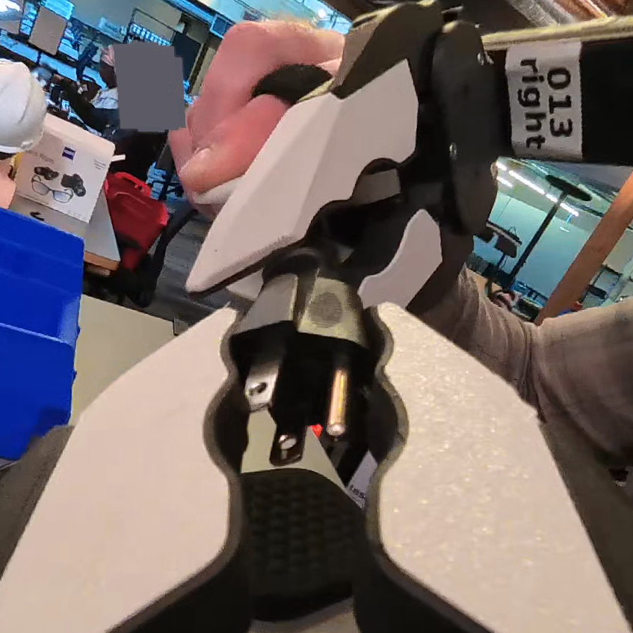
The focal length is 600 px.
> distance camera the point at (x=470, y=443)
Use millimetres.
Approximately 87 mm.
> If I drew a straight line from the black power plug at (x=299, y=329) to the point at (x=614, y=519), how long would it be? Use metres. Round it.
I get 0.06 m.
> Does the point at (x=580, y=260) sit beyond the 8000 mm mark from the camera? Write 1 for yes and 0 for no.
0
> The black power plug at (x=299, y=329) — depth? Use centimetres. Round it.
About 11 cm.
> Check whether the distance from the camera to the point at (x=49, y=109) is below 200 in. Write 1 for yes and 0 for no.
1
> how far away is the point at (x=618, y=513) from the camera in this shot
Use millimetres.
Depth: 77 mm.
